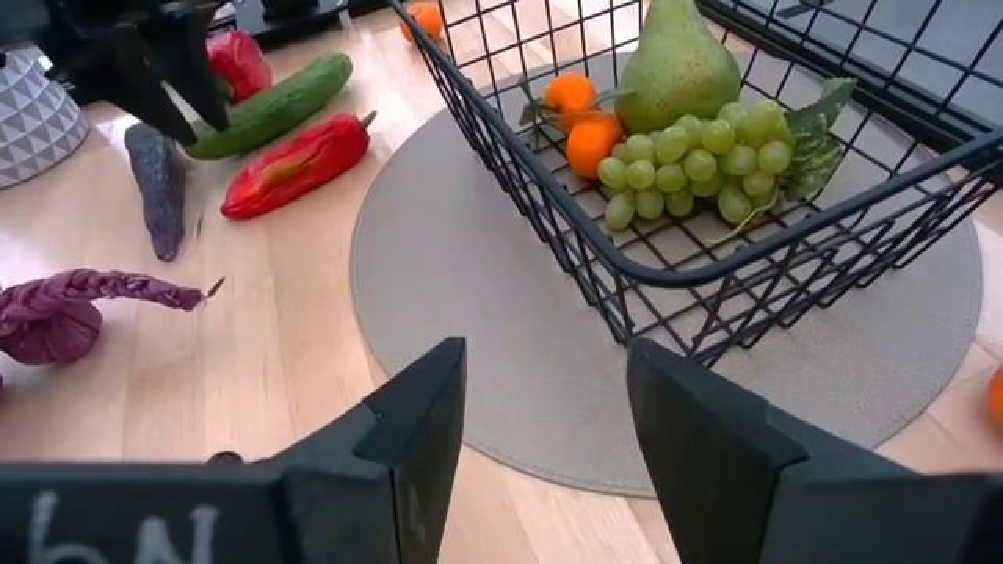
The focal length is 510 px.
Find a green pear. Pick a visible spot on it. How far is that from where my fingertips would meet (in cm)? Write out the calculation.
Where the fingertips would meet: pixel (555, 370), depth: about 10.9 cm
Green pear: pixel (677, 65), depth: about 27.8 cm
Ahead = object depth - fingertip depth = 27.8 - 10.9 = 16.9 cm
Right of the fingertips: about 8.5 cm
Down from the fingertips: about -14.0 cm
Straight-line distance = sqrt(ahead^2 + right^2 + down^2) = sqrt(16.9^2 + 8.5^2 + (-14.0)^2) = 23.5 cm
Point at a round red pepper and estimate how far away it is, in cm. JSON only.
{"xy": [237, 65], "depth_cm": 43.4}
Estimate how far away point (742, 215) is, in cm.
27.4
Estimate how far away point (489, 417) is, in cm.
24.3
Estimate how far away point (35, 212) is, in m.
0.42
